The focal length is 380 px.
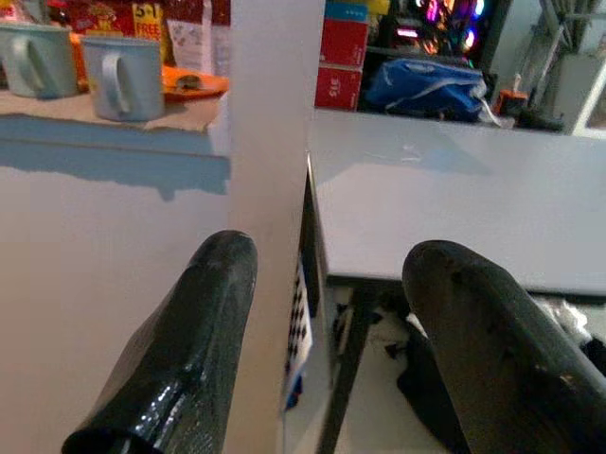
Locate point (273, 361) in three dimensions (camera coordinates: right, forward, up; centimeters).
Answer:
(-4.8, 62.3, -22.3)

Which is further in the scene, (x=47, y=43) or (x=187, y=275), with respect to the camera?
(x=47, y=43)

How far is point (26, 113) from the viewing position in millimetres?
402

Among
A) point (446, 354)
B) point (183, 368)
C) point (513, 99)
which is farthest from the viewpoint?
point (513, 99)

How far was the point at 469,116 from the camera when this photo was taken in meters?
1.01

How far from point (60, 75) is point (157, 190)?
0.599ft

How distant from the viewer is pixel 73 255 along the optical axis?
0.52m

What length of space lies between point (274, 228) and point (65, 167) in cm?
25.5

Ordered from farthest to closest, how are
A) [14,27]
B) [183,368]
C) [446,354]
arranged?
[14,27]
[446,354]
[183,368]

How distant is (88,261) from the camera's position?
0.52 meters

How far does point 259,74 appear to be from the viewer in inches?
15.48

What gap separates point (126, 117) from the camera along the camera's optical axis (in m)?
0.41

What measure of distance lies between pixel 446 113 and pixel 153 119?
2.736 ft

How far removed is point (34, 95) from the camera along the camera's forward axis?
1.476 ft

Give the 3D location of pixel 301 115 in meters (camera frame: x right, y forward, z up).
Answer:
(-0.001, 0.414, 0.117)

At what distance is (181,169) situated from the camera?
449 millimetres

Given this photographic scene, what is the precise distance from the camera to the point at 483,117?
3.321ft

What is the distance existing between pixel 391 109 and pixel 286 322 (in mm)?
724

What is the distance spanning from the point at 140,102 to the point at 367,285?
0.30m

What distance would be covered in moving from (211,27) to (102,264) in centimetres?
44.1

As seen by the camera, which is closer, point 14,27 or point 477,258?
point 477,258

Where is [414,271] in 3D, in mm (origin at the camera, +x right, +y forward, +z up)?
(29, 100, -12)

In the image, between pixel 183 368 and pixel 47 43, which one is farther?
pixel 47 43
